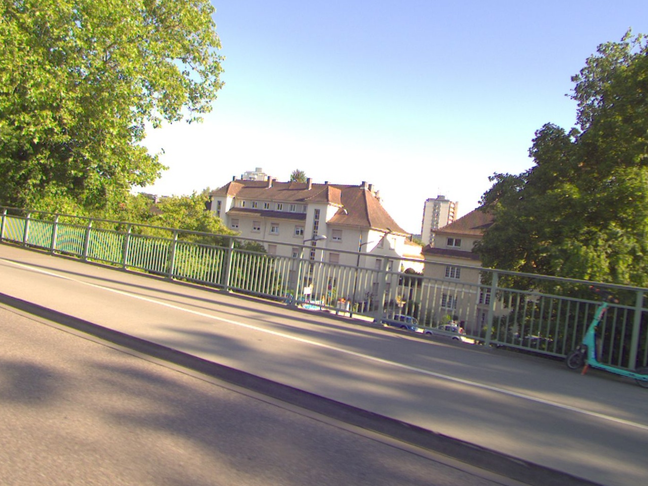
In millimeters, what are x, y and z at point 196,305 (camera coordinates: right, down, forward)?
(-2454, 1170, 9632)

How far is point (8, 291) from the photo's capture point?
881 cm

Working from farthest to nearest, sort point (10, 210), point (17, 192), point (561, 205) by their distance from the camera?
1. point (17, 192)
2. point (10, 210)
3. point (561, 205)

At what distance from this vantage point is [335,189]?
2705 inches

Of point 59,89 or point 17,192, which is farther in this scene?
point 17,192

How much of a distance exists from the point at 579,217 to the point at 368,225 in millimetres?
47933

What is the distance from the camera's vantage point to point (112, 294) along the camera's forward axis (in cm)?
979

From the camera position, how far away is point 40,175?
19.6 m

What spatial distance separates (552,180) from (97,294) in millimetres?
13350

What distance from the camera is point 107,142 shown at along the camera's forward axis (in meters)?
19.0

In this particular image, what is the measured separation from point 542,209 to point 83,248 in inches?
628

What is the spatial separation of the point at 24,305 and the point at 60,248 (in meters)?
9.66

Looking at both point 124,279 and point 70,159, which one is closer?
point 124,279

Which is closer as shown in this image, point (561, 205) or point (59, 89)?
point (561, 205)

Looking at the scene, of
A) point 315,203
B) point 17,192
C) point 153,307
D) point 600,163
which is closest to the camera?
point 153,307

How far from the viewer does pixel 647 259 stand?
8.00 metres

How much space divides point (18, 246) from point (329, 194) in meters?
47.6

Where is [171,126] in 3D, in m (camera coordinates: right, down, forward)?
(-7.21, -5.29, 23.58)

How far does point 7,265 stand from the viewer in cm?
1245

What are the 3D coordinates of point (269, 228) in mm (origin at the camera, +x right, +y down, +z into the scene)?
(-7614, -1937, 68895)

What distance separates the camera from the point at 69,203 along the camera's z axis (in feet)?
64.7

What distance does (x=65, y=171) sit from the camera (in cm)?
1991

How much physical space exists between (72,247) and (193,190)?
688 cm
